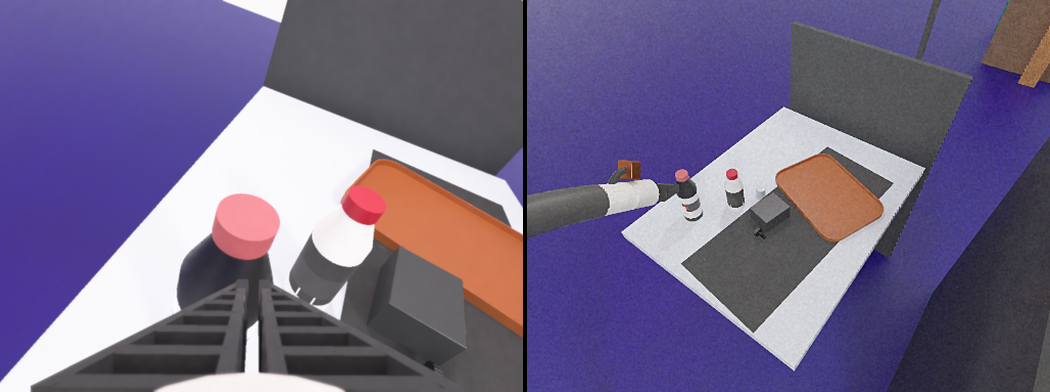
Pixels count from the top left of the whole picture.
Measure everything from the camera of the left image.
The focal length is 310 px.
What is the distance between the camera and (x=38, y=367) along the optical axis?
0.210 metres

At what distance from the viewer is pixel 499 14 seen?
0.556 metres

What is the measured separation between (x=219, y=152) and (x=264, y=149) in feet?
0.255

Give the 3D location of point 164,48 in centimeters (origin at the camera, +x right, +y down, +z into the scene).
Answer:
(-73.8, -112.2, 237.5)

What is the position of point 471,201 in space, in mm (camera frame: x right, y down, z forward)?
(372, 9, 549)

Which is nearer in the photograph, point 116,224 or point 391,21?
point 391,21

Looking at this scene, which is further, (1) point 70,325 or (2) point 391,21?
(2) point 391,21

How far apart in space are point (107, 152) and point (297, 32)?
0.995 meters

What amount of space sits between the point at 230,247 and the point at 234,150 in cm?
34.6

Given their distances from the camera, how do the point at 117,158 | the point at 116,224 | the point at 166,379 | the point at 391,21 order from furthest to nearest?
the point at 117,158, the point at 116,224, the point at 391,21, the point at 166,379

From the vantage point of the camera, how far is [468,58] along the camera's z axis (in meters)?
0.605

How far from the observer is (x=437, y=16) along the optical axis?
22.89 inches

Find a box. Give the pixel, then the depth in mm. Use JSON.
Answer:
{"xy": [419, 307], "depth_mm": 278}

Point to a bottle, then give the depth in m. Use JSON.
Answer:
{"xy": [231, 253], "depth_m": 0.138}

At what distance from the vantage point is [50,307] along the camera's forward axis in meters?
0.814

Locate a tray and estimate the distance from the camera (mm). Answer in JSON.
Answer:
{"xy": [473, 253], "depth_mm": 430}

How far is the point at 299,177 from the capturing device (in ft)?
1.514

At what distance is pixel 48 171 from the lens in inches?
45.57

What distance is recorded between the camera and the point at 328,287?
0.266 metres

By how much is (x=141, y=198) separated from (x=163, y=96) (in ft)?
2.893
